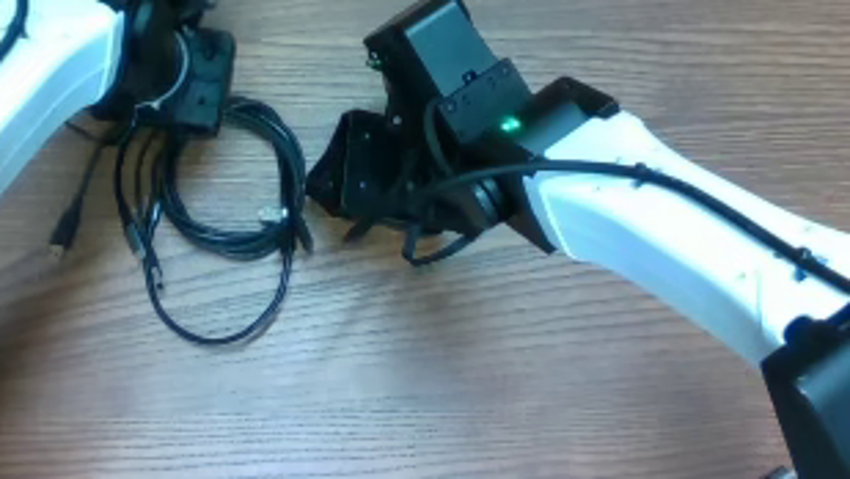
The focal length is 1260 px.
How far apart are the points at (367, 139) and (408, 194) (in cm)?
4.9
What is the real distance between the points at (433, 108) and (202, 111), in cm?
16.8
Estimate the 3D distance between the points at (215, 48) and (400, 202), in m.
0.16
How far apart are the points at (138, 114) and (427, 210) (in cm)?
19.6
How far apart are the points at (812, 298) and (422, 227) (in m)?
0.35
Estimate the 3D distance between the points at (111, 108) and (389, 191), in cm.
18.9
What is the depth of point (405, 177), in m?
0.76
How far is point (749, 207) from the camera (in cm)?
52.7
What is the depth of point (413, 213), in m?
0.78
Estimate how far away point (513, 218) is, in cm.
64.8
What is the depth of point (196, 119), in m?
0.81
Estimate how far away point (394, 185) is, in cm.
77.5
